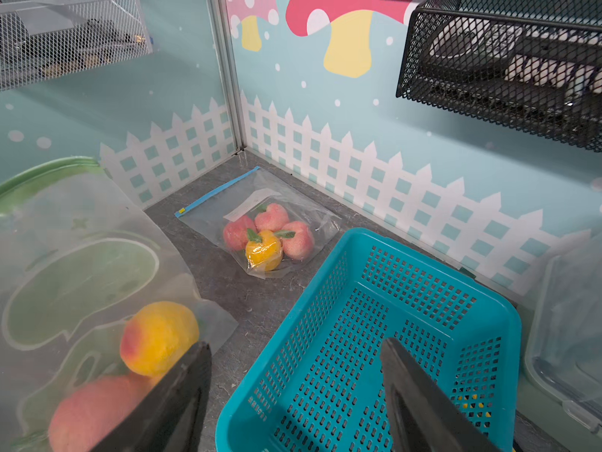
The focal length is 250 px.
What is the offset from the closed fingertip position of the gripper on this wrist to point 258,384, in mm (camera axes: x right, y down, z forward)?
(-50, 130, 213)

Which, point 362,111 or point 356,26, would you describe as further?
point 362,111

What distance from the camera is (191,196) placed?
0.66 meters

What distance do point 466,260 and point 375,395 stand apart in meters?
0.35

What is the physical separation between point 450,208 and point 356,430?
413 millimetres

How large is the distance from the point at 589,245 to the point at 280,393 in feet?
1.57

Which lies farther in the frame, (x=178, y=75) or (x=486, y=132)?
(x=178, y=75)

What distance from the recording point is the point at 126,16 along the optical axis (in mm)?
370

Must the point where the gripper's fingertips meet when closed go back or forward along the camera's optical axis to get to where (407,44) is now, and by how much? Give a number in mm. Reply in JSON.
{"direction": "forward", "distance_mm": 166}

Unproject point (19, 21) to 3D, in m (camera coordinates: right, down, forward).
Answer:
(-0.344, -0.232, 0.291)

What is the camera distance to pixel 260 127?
2.491 ft

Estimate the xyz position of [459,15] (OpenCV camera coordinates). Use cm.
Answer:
(14.8, -18.4, 23.5)

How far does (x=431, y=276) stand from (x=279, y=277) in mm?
262

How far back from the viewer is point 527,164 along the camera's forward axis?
0.41 meters

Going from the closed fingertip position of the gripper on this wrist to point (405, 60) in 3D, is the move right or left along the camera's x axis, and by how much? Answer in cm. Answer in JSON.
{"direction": "right", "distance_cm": 11.5}

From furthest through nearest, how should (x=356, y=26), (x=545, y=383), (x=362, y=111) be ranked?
(x=362, y=111) → (x=356, y=26) → (x=545, y=383)

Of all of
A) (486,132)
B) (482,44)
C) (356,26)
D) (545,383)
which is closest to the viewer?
(482,44)

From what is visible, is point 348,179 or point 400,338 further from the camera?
point 348,179

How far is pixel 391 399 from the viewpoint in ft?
0.28

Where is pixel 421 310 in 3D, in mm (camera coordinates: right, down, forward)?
(212, 139, 456)

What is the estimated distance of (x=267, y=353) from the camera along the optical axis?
1.055ft

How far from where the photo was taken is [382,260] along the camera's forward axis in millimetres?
459

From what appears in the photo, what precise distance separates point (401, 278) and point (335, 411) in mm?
221

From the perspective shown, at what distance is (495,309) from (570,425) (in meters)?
0.13

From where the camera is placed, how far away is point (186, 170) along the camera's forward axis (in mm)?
746

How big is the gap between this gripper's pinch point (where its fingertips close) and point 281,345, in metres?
0.26

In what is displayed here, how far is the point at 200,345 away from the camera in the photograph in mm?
91
